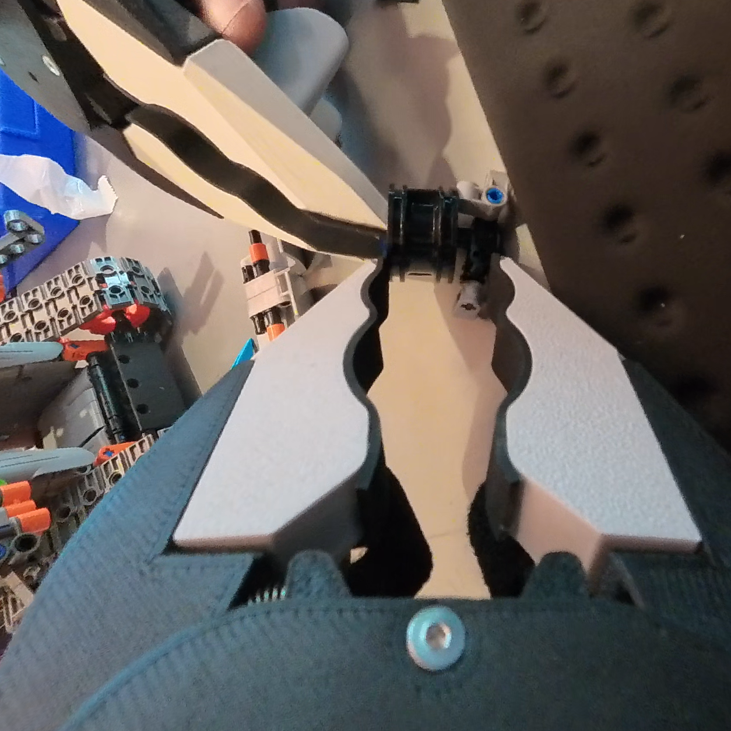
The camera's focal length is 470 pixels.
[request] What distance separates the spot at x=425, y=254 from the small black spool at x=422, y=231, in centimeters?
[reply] roughly 0.7 centimeters
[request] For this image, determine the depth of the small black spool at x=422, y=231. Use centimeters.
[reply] roughly 13.4 centimeters
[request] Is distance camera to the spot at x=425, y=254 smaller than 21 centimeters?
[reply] yes
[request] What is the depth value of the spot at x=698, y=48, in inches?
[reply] roughly 3.5 inches
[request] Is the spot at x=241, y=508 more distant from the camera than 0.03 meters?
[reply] yes
